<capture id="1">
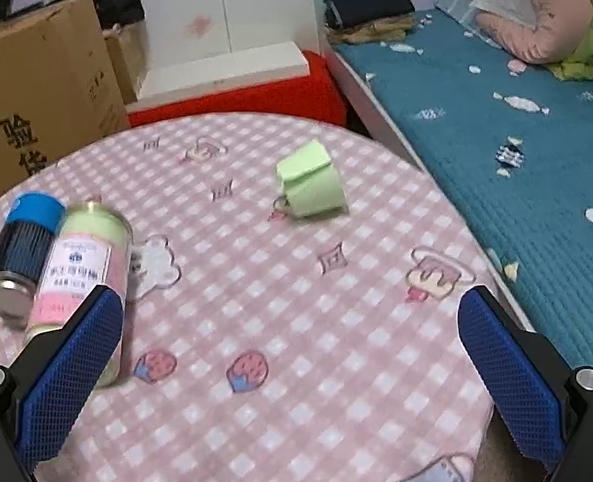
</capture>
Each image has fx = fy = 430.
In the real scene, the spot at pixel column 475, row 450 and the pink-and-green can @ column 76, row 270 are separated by twenty-seven centimetres, point to point.
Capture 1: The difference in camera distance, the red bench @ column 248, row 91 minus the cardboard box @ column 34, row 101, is forty-seven centimetres.
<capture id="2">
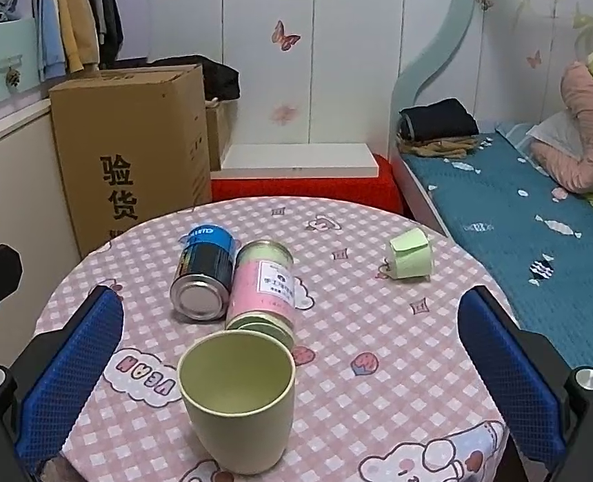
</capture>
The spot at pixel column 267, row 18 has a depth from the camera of one hundred sixty-four centimetres.
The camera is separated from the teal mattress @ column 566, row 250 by one hundred five centimetres.
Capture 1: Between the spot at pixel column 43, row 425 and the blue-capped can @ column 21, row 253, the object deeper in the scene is the blue-capped can @ column 21, row 253.
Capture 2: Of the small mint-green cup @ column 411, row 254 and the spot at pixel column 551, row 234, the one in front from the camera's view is the small mint-green cup @ column 411, row 254.
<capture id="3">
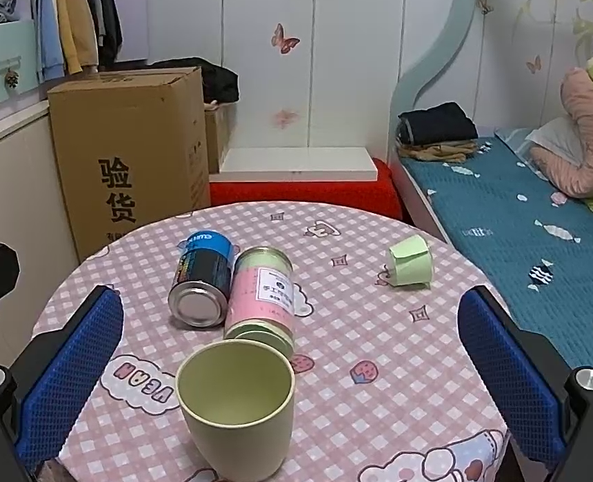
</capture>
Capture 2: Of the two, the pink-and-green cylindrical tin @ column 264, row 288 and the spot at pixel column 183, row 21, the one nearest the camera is the pink-and-green cylindrical tin @ column 264, row 288.
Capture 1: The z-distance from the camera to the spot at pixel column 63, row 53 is eighty-six centimetres.
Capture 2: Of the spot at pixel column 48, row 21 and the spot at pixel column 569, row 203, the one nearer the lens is the spot at pixel column 48, row 21.
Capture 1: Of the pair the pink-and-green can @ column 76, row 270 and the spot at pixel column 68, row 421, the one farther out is the pink-and-green can @ column 76, row 270.
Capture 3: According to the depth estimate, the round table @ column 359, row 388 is thirty-nine centimetres from the camera.
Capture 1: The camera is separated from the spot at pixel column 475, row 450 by twenty-one centimetres.
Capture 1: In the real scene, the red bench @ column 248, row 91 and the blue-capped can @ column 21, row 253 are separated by one hundred twenty-three centimetres, point to point.
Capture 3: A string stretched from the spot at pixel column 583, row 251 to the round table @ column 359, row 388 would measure one hundred four centimetres.
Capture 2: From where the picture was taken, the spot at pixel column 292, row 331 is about forty centimetres away.
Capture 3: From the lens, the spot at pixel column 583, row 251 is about one hundred six centimetres away.
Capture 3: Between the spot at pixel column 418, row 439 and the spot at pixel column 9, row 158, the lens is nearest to the spot at pixel column 418, row 439.
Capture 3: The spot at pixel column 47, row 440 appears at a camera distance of seven centimetres.
